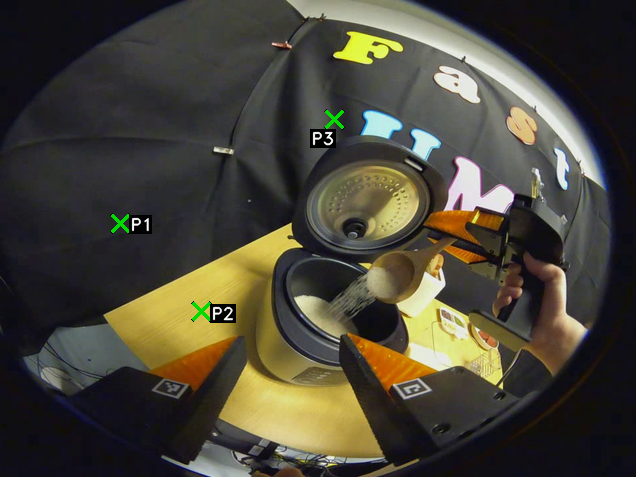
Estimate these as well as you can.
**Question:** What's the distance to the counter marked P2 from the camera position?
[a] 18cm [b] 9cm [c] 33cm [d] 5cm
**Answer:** c

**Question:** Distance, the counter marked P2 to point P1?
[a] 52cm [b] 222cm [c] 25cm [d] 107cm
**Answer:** a

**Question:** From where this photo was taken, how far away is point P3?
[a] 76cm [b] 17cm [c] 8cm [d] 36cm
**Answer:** a

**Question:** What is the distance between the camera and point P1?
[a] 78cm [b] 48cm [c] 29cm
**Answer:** b

